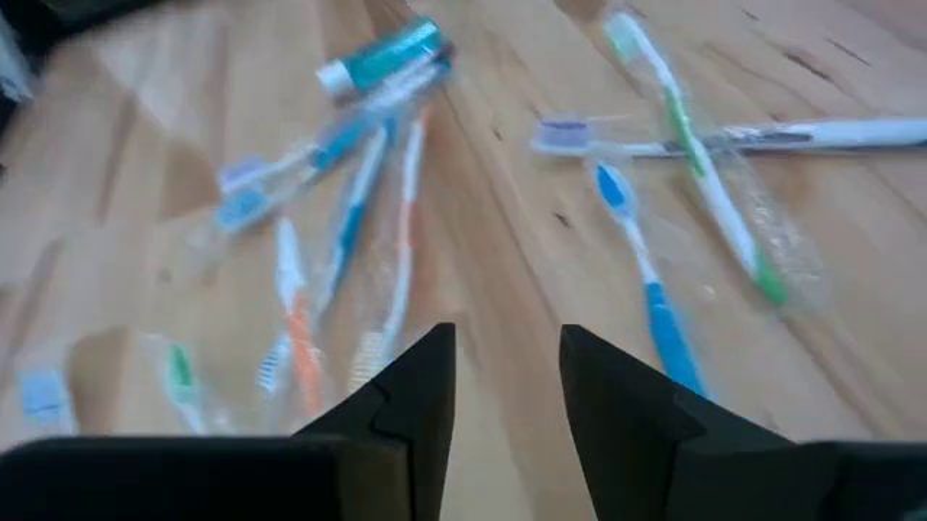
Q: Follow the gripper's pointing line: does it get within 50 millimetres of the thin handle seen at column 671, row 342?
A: No.
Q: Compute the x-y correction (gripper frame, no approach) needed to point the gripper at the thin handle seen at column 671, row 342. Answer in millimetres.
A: You'd move 70 millimetres to the right and 37 millimetres down.
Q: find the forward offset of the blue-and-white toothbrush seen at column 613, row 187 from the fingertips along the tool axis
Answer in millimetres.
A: It's 125 millimetres.
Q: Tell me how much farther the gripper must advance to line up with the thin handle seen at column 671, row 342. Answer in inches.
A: That'd be 2.5 inches.
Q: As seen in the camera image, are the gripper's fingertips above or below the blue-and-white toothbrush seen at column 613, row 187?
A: In the camera image, the gripper's fingertips are below the blue-and-white toothbrush seen at column 613, row 187.
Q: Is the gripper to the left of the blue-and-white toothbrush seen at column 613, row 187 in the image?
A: Yes.
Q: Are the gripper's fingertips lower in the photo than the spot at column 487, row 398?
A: No.
